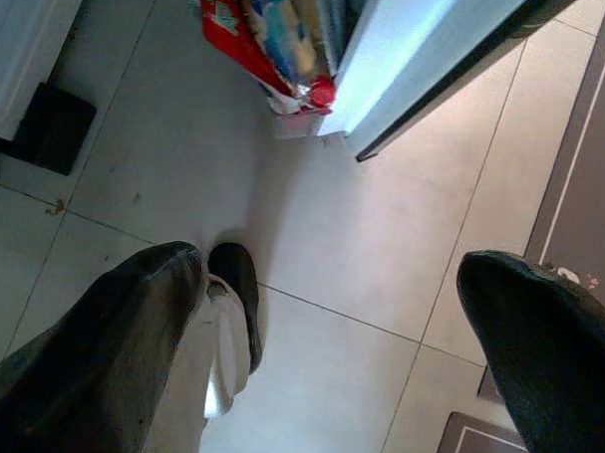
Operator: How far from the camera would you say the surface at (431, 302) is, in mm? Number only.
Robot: 655
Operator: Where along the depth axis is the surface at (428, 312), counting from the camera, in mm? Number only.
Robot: 655
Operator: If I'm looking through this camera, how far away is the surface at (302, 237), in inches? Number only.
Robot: 25.0
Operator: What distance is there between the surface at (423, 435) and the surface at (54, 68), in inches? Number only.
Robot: 32.7
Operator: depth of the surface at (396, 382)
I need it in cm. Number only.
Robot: 65.7
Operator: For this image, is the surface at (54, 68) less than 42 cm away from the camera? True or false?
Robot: False.
